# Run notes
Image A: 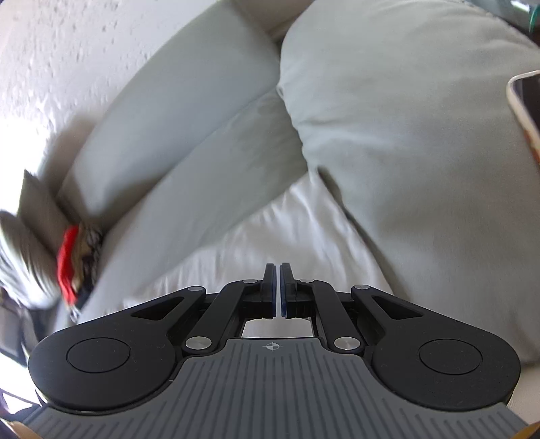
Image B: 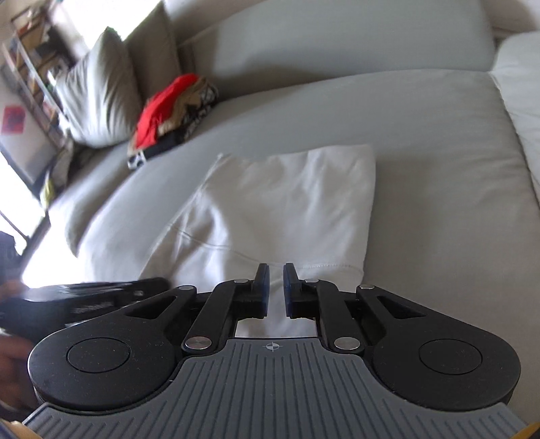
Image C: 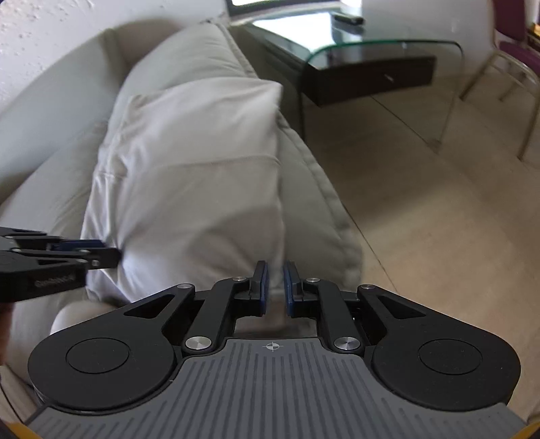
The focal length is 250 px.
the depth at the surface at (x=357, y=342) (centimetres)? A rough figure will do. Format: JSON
{"result_cm": 6}
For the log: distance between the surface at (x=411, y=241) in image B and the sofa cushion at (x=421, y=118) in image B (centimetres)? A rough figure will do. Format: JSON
{"result_cm": 25}
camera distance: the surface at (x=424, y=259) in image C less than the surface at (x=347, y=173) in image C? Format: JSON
{"result": true}
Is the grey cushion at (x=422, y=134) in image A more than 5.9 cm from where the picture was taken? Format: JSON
{"result": true}
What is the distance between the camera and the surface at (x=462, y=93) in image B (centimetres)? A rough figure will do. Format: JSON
{"result_cm": 33}
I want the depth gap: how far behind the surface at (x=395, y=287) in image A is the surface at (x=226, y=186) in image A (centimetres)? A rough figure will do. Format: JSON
{"result_cm": 22}
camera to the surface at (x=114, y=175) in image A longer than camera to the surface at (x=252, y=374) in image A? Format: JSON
{"result": true}
